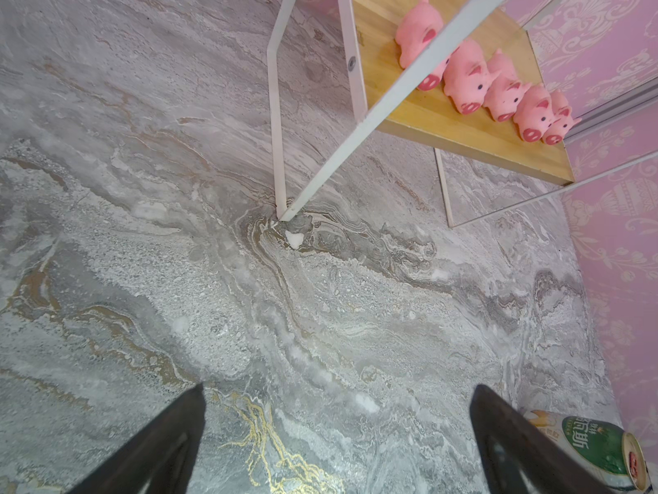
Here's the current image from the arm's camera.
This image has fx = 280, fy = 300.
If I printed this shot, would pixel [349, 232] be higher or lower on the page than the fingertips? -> higher
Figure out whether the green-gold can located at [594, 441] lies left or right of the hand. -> right
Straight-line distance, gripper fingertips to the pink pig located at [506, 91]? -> 24.3 cm
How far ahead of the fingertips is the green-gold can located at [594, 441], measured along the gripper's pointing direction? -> 13.4 cm
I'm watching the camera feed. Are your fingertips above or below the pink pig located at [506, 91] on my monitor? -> below
